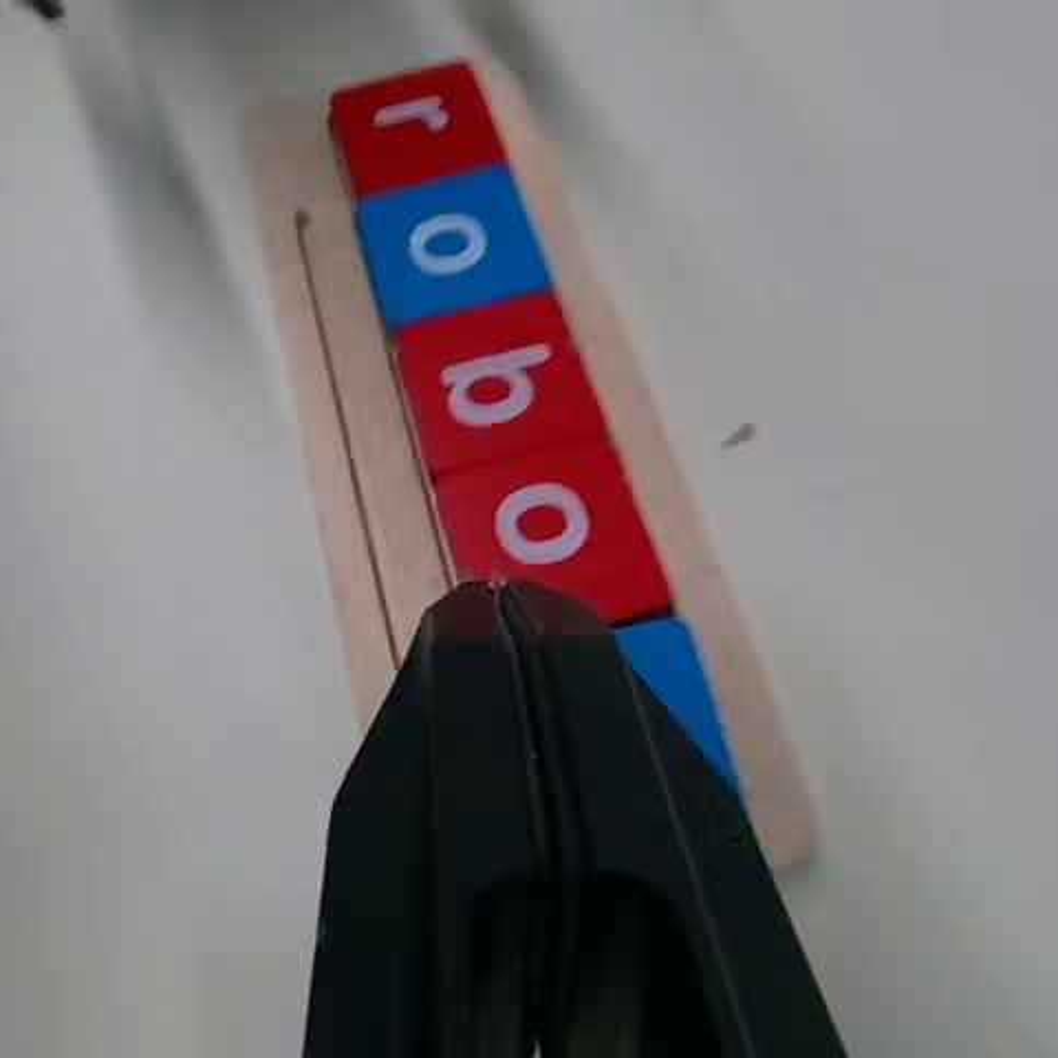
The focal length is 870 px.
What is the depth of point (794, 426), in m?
0.166
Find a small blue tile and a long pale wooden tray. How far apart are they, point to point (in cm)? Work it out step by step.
Small blue tile: at (448, 243), depth ≈ 16.0 cm
Long pale wooden tray: at (389, 563), depth ≈ 14.5 cm
Offset across the image ≈ 5.9 cm
Depth offset = 16.0 - 14.5 = 1.5 cm
Distance = sqrt(offset across the image^2 + depth offset^2) = sqrt(5.9^2 + 1.5^2) = 6.1 cm
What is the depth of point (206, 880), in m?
0.144
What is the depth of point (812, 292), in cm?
17.8
